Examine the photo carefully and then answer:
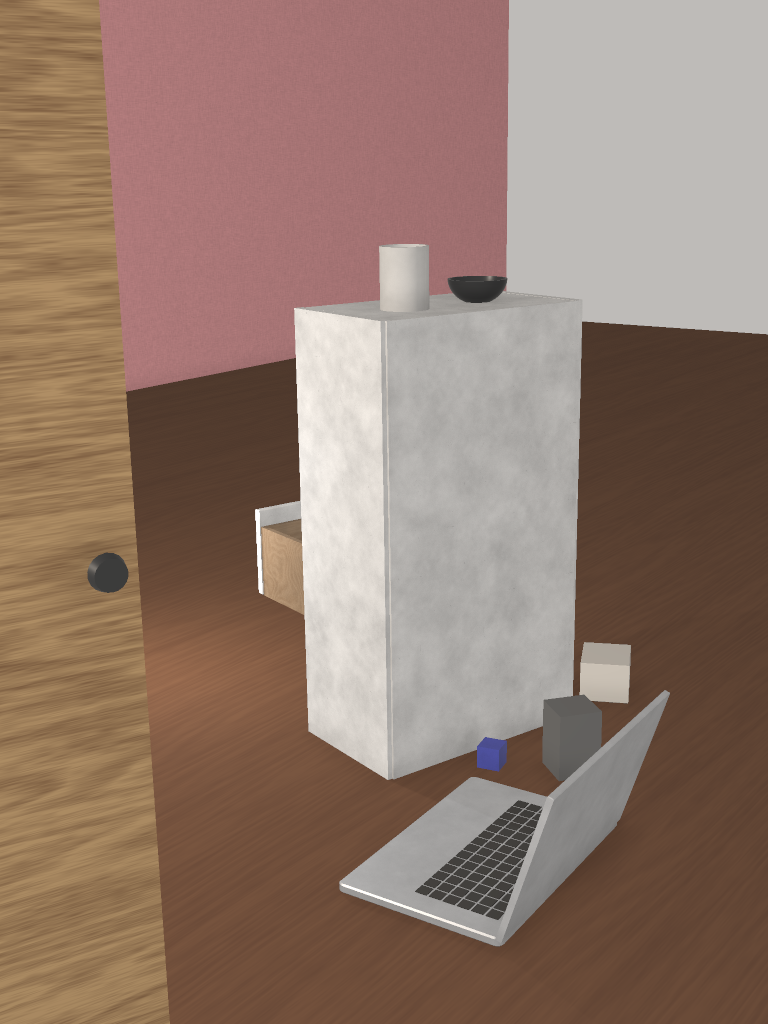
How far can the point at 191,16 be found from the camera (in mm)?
4910

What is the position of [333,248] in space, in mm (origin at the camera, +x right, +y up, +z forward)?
(-225, 1175, 5777)

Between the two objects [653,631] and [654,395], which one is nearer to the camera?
[653,631]

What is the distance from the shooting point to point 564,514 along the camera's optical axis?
6.326 feet

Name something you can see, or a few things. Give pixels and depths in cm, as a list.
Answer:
- laptop [492,838]: 164.5 cm
- mug [404,277]: 174.5 cm

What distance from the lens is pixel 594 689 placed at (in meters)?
2.077

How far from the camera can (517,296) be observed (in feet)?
6.312

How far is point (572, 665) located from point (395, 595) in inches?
15.45

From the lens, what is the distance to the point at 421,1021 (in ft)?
4.332

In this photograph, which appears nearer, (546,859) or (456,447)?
(546,859)

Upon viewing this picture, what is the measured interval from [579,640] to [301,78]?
12.427 feet

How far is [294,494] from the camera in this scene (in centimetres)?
338.7

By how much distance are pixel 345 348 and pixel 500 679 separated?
55.0 cm

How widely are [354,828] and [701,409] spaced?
3028mm

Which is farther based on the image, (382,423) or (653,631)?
(653,631)

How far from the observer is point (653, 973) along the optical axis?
4.565 ft

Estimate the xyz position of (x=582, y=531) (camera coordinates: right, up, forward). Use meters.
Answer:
(0.462, -0.045, 3.015)

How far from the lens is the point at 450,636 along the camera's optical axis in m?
1.841
